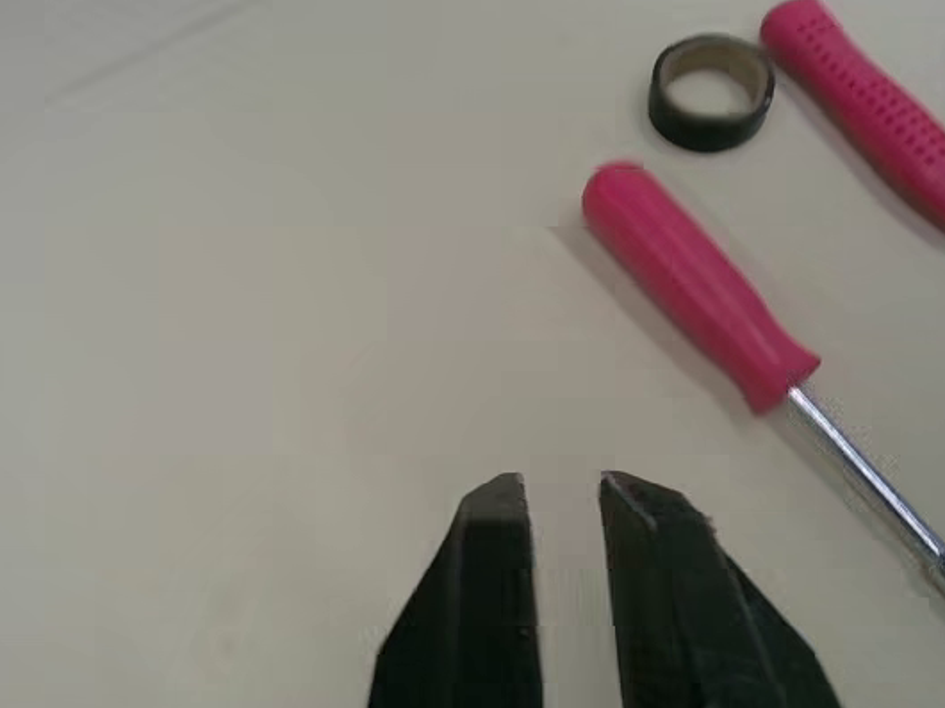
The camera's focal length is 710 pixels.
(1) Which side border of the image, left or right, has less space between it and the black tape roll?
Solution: right
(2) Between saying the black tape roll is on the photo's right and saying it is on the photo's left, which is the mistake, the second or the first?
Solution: the second
